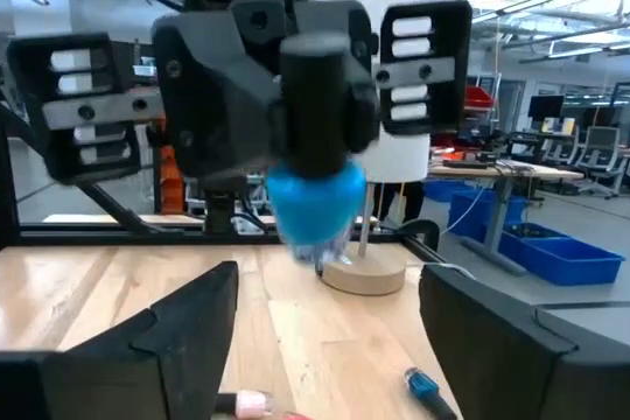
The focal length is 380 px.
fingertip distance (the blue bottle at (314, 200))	3 cm
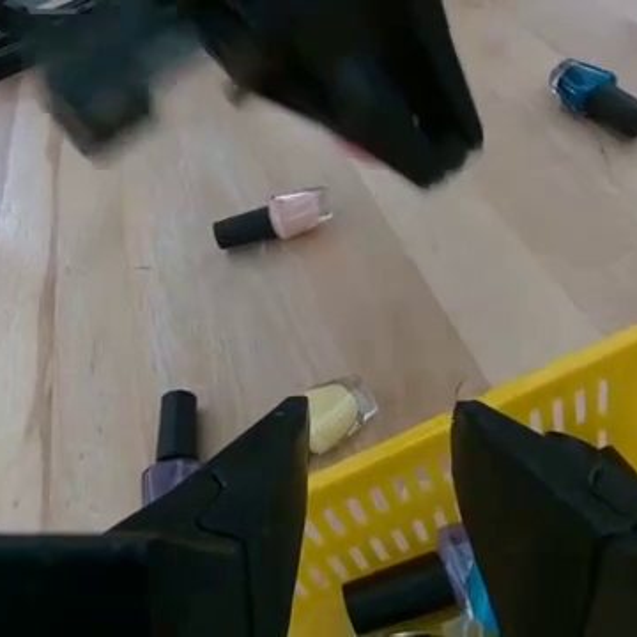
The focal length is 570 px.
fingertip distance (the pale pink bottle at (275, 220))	20 cm
